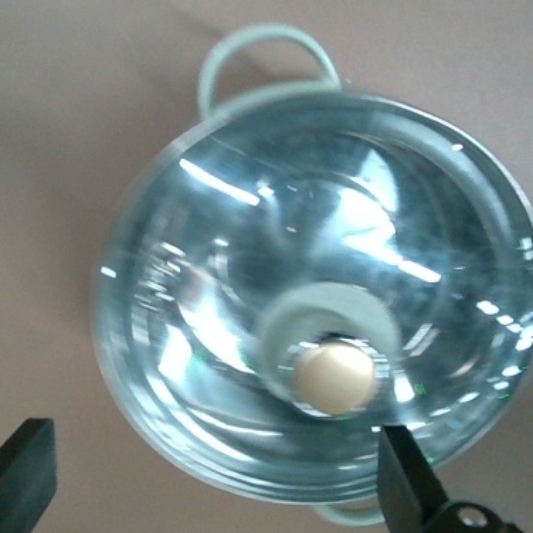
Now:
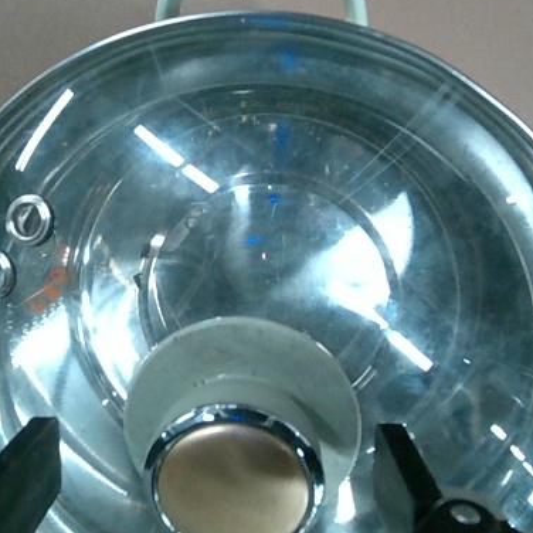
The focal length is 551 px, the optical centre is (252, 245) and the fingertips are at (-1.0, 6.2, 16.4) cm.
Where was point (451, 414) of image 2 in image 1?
[454, 307]
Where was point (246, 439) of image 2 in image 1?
[333, 353]
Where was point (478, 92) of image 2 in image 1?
[401, 107]
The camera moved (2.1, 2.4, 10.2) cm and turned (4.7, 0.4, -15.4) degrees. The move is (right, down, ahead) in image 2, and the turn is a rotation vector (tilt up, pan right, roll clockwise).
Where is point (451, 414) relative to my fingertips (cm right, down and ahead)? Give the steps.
Match in image 1: (454, 307)
Lens distortion: small
Corrected for the turn = (454, 307) rotated by (-4.7, -0.4, 15.4) degrees = (423, 405)
Shift in x = 423 − 451 = -28 px
Pixels from centre = 423 − 252 = 171 px
Depth = (focal length × move right − pixels from centre × move ahead) / shift = (551 × 2.1 − 171 × 10.2) / (-28) = (1157.1 − 1744.2) / (-28) = -587.1 / (-28) = 21.0 cm
Right of the camera = (x − centre x) × depth / focal length = (451 − 252) × 21.0 / 551 = 7.6 cm
Down from the camera = (y − centre y) × depth / focal length = (414 − 245) × 21.0 / 551 = 6.4 cm
From the fingertips = (right, down, depth) − fingertips = (7.6, 6.4, 21.0) − (-1.0, 6.2, 16.4) = (8.6, 0.2, 4.6) cm
If I closed now, would that point be between the fingertips? no
